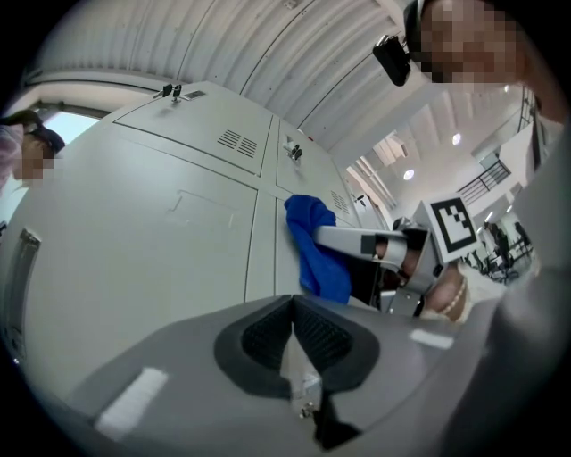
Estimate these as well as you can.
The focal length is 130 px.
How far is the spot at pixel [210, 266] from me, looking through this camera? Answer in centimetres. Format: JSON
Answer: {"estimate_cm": 10.7}
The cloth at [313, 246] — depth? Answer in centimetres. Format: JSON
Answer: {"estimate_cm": 15.6}
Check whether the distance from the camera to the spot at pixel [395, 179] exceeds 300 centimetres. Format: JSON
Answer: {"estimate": true}
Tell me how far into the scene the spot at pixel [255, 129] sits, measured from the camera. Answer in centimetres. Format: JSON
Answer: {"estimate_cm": 27.7}
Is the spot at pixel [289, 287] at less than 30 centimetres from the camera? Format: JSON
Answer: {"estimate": true}
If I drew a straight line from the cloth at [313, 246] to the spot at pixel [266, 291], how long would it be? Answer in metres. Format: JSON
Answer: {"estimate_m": 0.073}
